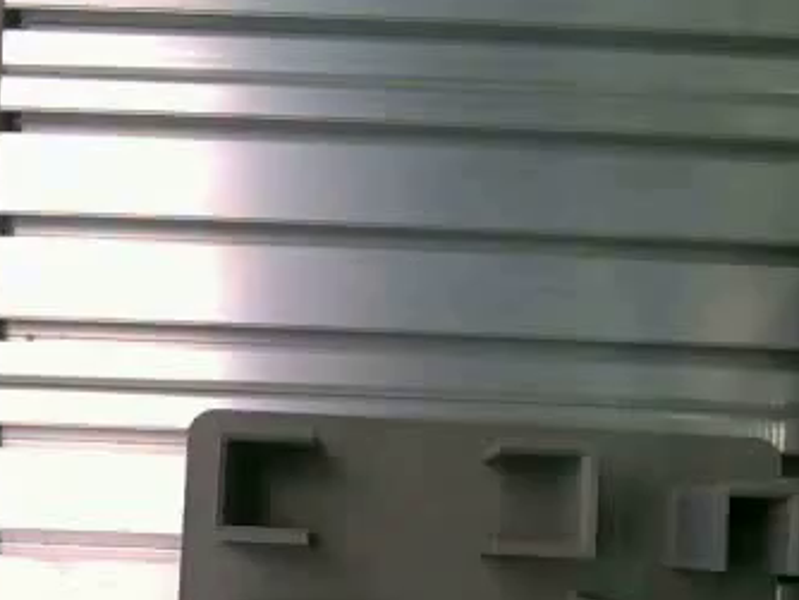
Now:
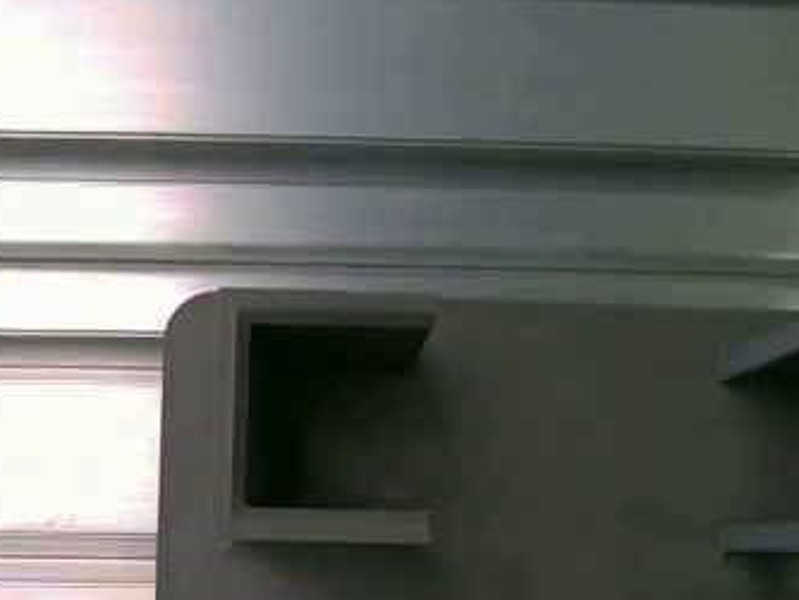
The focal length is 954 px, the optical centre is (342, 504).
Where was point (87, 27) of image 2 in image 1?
[150, 263]
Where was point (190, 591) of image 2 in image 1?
[197, 565]
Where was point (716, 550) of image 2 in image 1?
[477, 552]
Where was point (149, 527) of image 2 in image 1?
[177, 532]
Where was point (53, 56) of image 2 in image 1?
[132, 279]
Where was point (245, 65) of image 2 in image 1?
[234, 285]
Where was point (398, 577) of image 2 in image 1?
[306, 561]
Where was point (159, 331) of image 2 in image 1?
[185, 427]
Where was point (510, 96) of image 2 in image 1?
[376, 303]
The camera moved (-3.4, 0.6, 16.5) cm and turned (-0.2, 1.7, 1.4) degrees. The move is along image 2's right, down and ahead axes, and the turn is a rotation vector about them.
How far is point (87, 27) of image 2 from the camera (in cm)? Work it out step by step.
Same point in image 1: (150, 263)
Lens distortion: small
Corrected for the turn = (150, 263) rotated by (0.2, -1.7, -1.4) degrees = (114, 263)
Shift in y = 263 - 27 = 236 px
Pixels from centre = 263 - 504 = -241 px
Depth = (focal length * move down - pixels from centre * move ahead) / shift = (954 * 0.6 - (-241) * 16.5) / 236 = (572.4 - (-3976.5)) / 236 = 4548.9 / 236 = 19.3 cm
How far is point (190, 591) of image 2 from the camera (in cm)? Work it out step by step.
Same point in image 1: (197, 565)
Lens distortion: small
Corrected for the turn = (197, 565) rotated by (0.2, -1.7, -1.4) degrees = (169, 566)
Shift in y = 566 - 591 = -25 px
Pixels from centre = 566 - 504 = 62 px
Depth = (focal length * move down - pixels from centre * move ahead) / shift = (954 * 0.6 - 62 * 16.5) / (-25) = (572.4 - 1023) / (-25) = -450.6 / (-25) = 18.0 cm
